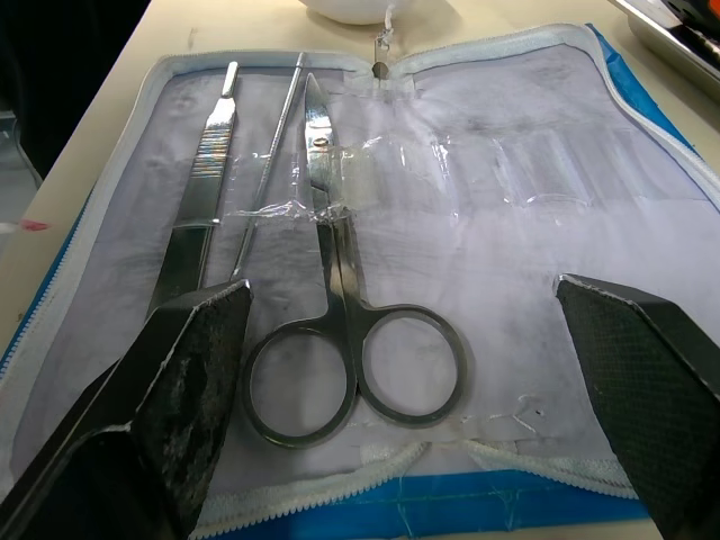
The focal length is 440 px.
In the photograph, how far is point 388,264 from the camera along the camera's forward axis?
0.110 metres

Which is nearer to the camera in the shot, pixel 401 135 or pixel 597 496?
pixel 597 496

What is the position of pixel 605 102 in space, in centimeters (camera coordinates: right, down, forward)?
(8.4, -5.6, 14.9)

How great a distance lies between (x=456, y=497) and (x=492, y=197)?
3.04 inches

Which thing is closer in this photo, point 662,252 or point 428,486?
point 428,486

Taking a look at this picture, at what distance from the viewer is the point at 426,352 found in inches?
3.80

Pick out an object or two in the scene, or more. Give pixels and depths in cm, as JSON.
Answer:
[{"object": "thin probe", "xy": [271, 158], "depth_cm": 13.4}, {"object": "flat handle", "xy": [204, 191], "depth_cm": 12.5}]

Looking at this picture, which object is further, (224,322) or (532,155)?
(532,155)

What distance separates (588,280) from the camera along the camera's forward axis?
10.0 cm

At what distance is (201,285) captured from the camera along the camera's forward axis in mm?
105

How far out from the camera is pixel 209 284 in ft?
0.347

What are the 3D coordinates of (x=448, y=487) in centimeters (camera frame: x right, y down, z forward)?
(1.6, 4.0, 7.9)

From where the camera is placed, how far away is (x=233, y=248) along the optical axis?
11.3cm

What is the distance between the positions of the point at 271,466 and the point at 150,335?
3.4 cm

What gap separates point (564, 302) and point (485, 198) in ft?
0.124

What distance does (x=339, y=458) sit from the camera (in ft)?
0.272

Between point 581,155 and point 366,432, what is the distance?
0.339ft

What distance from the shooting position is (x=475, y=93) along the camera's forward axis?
0.511ft
